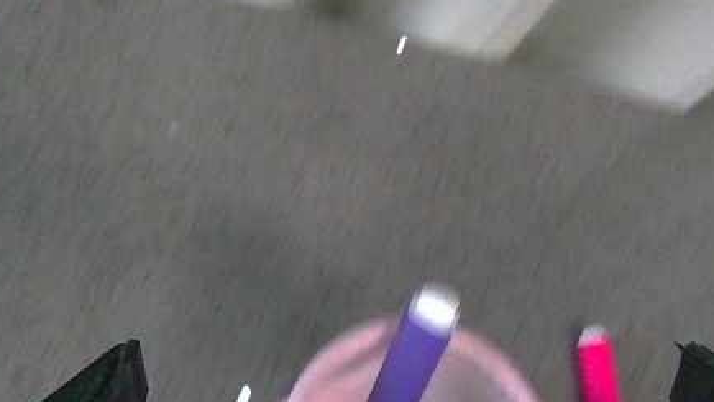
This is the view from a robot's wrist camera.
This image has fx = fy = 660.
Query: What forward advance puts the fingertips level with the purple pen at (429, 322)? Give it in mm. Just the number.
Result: 66
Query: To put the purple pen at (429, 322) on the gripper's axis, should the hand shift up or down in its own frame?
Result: down
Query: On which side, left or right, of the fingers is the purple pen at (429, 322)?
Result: right
